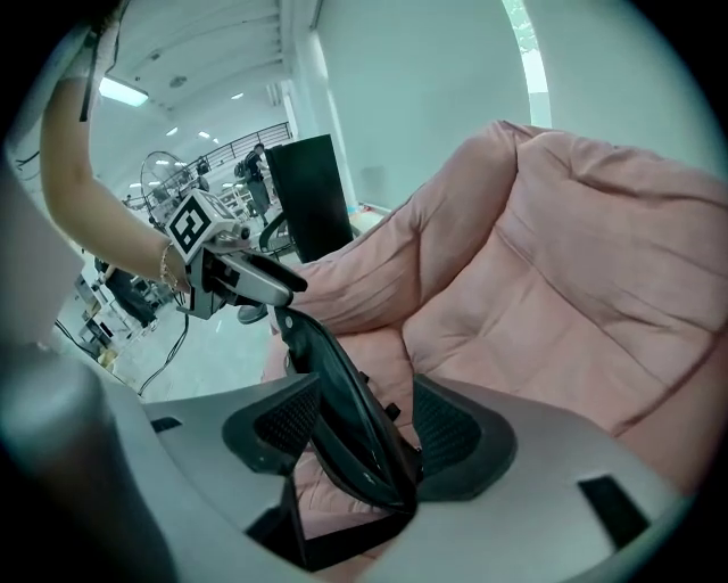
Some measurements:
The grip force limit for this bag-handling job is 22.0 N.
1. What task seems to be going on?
Someone is using hand-held grippers to handle a black bag over a padded seat.
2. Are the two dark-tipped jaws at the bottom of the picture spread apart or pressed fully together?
Spread apart
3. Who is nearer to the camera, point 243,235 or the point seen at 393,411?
point 243,235
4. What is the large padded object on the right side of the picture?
A pink cushioned chair
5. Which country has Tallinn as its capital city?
Estonia
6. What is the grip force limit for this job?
22.0 N
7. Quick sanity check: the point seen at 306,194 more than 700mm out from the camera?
yes
